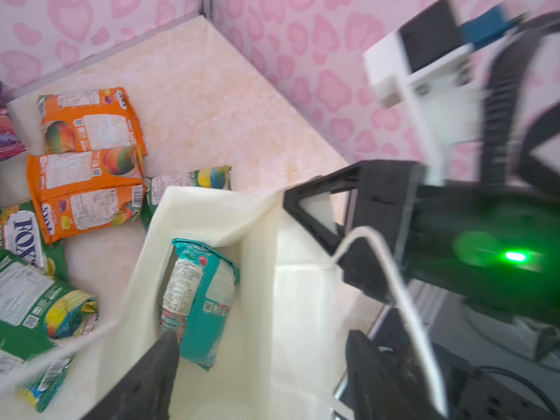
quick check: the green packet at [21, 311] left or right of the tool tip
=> From what I can see, left.
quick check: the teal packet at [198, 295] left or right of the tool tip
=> From what I can see, left.
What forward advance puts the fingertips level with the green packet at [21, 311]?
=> 14.2 cm ahead.
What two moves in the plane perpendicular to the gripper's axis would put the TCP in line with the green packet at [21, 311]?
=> Shift 29.5 cm left and 14.6 cm down.
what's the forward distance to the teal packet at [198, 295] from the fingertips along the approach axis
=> Roughly 15.5 cm.
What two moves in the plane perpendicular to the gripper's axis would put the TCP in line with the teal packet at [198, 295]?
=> You'd move 7.9 cm left and 13.5 cm down.
